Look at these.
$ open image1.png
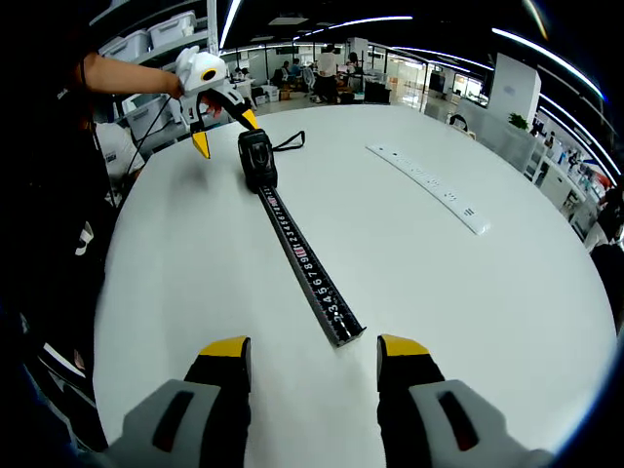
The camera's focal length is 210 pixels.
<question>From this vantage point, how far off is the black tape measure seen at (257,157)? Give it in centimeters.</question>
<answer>around 26cm</answer>
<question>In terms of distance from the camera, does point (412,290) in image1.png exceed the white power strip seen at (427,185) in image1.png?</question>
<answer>no</answer>
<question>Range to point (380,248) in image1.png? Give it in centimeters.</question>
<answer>around 23cm</answer>
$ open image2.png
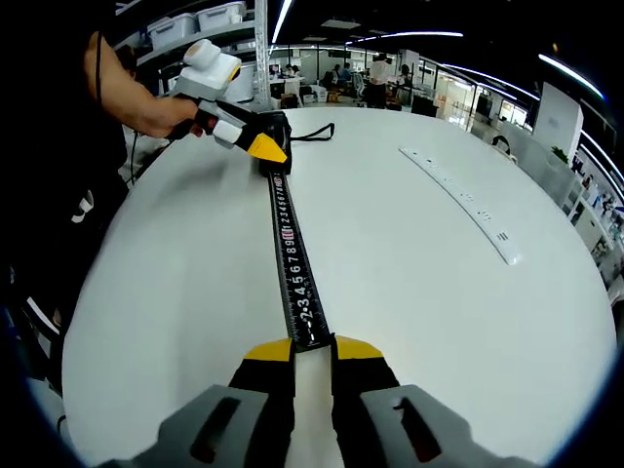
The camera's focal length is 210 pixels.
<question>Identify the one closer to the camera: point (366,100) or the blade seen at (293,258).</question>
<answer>the blade seen at (293,258)</answer>
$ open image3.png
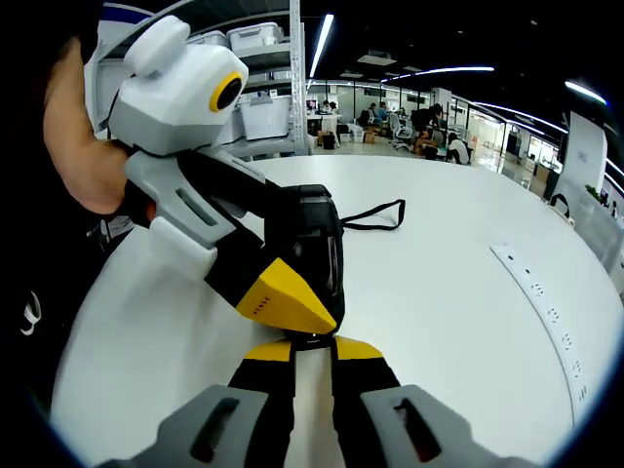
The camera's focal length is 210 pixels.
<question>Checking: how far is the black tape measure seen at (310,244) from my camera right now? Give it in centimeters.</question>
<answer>around 10cm</answer>
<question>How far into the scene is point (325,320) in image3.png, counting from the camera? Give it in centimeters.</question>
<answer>around 10cm</answer>
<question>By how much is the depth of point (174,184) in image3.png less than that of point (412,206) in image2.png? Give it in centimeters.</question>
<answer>15cm</answer>
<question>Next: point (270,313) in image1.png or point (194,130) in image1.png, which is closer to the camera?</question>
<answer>point (270,313) in image1.png</answer>
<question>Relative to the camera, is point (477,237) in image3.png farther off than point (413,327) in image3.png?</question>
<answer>yes</answer>
